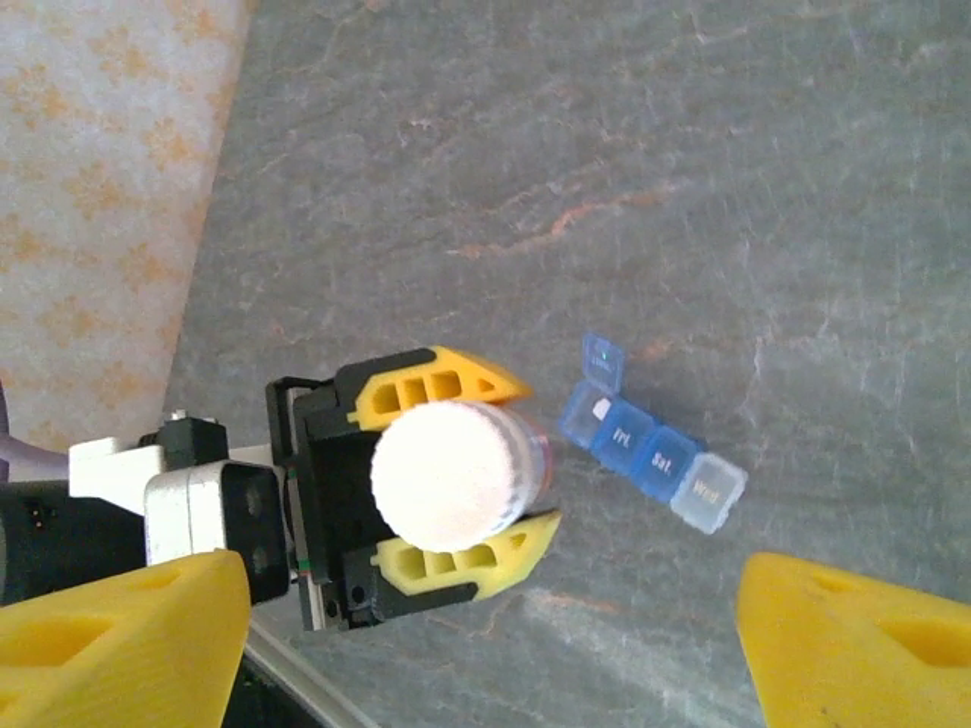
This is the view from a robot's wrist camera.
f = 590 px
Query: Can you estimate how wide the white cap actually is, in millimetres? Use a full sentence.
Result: For the white cap, the width is 45 mm.
